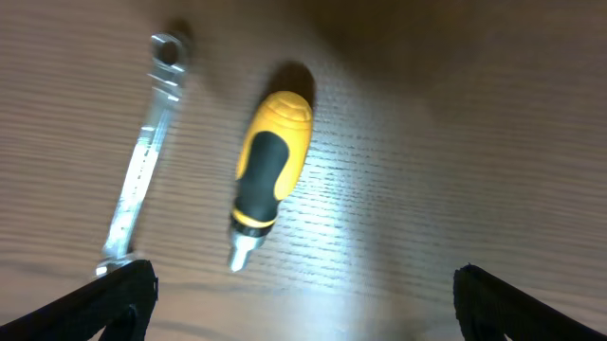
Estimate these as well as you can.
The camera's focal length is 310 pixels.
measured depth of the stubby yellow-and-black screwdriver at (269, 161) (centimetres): 13.8
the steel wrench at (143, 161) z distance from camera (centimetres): 17.0
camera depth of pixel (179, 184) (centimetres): 17.8
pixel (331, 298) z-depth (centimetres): 20.6
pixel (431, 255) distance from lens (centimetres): 18.7
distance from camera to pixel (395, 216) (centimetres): 17.8
